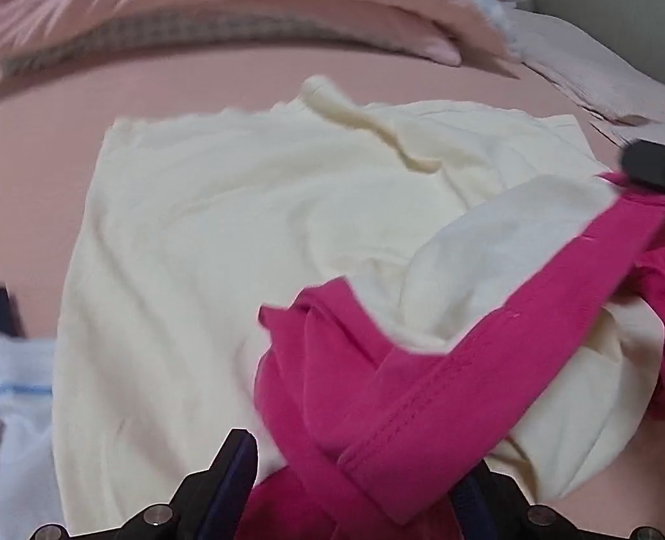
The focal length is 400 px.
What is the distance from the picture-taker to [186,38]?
53.4 centimetres

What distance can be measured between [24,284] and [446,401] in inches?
10.75

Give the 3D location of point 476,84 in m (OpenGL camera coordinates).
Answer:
(0.202, 0.276, -0.501)

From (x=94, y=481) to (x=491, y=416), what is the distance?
0.146m

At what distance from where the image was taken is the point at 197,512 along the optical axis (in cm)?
7.0

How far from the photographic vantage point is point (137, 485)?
0.405ft

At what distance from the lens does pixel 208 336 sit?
0.634 feet

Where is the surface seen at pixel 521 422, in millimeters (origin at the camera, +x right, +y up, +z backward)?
(72, -55, -128)

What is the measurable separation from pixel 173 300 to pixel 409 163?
205mm

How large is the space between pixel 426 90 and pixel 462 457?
464 millimetres

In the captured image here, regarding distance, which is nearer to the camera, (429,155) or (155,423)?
(155,423)

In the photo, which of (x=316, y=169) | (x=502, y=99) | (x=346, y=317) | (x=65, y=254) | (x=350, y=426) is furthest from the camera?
(x=502, y=99)

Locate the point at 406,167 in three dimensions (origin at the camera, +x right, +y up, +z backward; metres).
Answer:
(0.058, 0.083, -0.306)

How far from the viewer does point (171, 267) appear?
0.223 m

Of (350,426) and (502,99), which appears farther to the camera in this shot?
(502,99)

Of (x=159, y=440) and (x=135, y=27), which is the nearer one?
(x=159, y=440)

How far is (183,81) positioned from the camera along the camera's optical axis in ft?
1.404

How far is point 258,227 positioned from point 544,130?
33.0 centimetres

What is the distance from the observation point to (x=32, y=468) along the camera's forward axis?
4.33 inches

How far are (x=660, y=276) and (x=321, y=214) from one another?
0.240m

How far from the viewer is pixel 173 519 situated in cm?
6.6

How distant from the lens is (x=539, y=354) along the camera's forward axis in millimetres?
96

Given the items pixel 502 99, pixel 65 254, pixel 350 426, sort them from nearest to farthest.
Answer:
pixel 350 426
pixel 65 254
pixel 502 99
